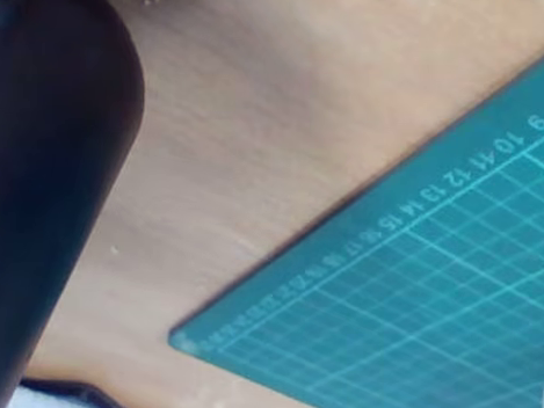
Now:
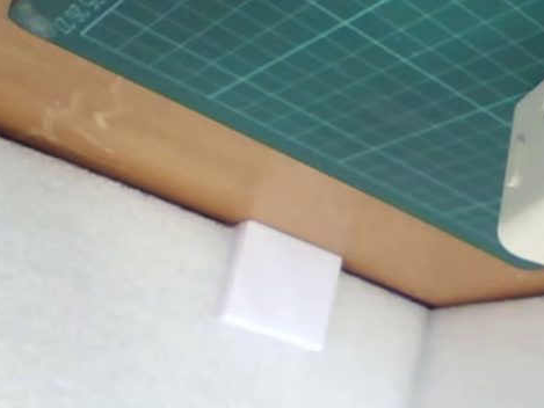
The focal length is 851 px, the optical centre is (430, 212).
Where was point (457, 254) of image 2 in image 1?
out of view
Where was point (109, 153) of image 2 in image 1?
out of view
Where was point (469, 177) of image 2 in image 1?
out of view
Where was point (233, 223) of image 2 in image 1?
out of view
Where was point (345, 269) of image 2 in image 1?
out of view
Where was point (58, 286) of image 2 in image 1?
out of view
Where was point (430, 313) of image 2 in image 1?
out of view
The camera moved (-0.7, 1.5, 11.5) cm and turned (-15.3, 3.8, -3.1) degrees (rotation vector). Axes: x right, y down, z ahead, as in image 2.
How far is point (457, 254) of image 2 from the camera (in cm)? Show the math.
In image 1: out of view, so can't triangulate
Depth by eye ≈ 53.3 cm
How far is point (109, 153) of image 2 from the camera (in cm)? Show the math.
In image 1: out of view, so can't triangulate
Depth by eye ≈ 47.5 cm
